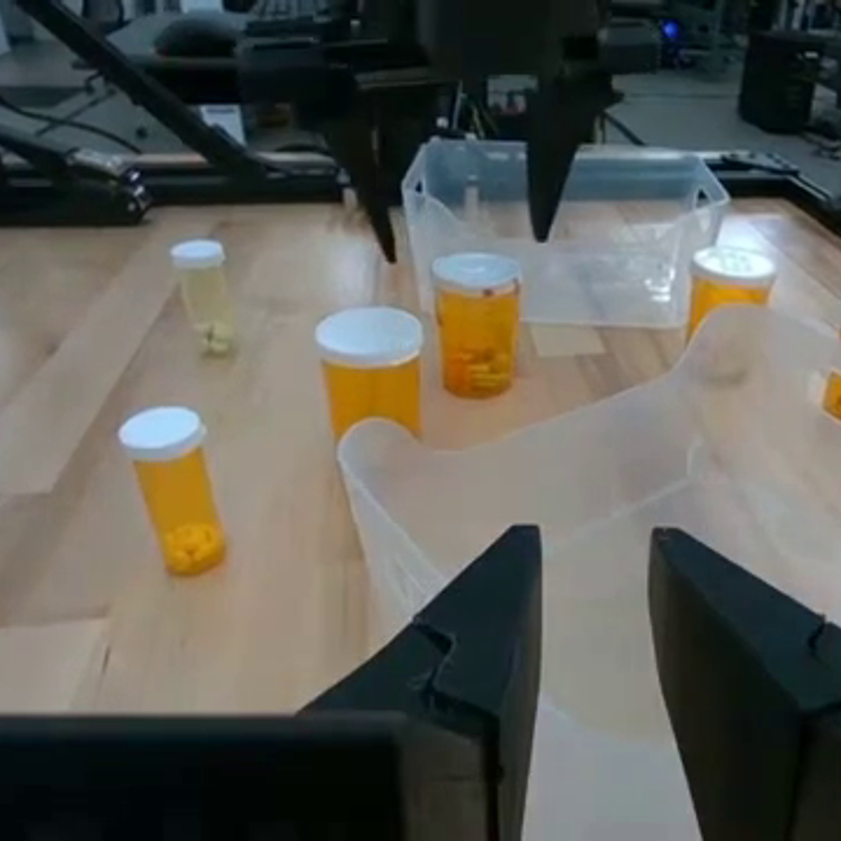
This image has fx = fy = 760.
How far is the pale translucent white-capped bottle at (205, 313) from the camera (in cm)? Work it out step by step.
Actual span ≈ 6.4 cm
Opposite edges: (196, 242), (211, 353)
Apparent span = sqrt((211 - 196)^2 + (353 - 242)^2) = 112 px
Depth = focal length * actual span / apparent span = 760 * 6.4 / 112 = 43.4 cm
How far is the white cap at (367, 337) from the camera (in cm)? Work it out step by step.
Actual span ≈ 4.4 cm
Opposite edges: (316, 337), (421, 337)
Apparent span = 421 - 316 = 105 px
Depth = focal length * actual span / apparent span = 760 * 4.4 / 105 = 31.8 cm
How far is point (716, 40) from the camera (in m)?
4.843
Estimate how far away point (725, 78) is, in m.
4.920
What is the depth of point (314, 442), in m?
0.371
